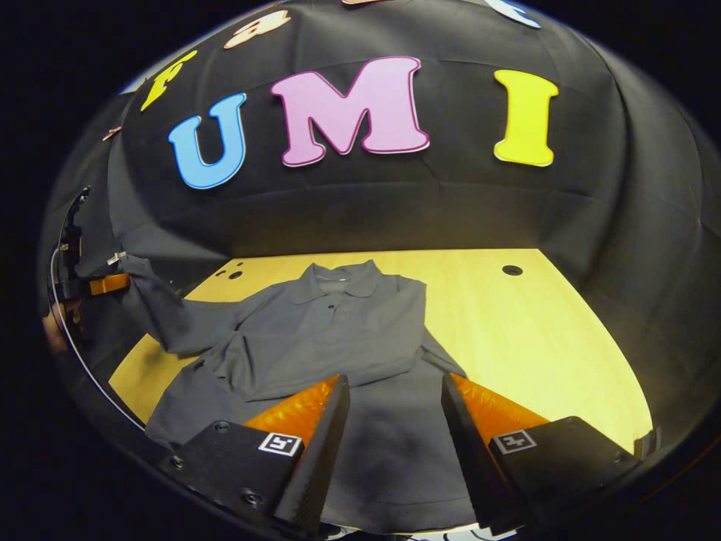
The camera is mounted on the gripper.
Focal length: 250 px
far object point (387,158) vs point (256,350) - Point (387,158)
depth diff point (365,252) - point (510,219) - 18.3 cm
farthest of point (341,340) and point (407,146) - Point (407,146)
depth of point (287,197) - 64.8 cm
